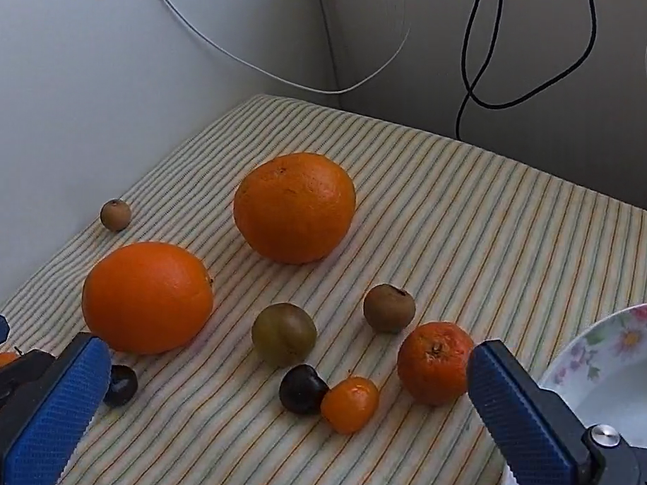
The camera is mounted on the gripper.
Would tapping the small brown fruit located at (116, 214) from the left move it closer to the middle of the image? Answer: Yes.
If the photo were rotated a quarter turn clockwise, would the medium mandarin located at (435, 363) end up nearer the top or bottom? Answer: Bottom.
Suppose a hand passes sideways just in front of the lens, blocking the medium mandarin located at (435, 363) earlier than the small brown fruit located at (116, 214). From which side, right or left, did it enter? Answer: Right.
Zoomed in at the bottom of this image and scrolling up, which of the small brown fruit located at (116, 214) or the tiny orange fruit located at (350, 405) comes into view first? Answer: The tiny orange fruit.
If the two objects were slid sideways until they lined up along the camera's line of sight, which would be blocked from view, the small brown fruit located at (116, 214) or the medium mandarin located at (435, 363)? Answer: The small brown fruit.
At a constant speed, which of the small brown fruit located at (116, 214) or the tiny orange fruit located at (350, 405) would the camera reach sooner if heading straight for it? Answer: The tiny orange fruit.
